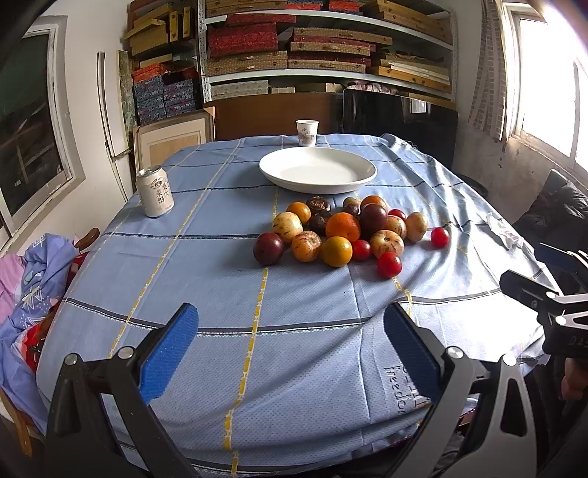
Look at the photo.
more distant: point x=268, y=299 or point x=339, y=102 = point x=339, y=102
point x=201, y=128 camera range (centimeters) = 129.1
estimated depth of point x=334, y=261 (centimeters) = 26.6
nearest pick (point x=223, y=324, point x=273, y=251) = point x=223, y=324
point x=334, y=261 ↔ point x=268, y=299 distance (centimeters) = 9.1
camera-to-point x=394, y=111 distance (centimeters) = 124.5
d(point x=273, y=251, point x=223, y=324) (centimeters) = 10.6
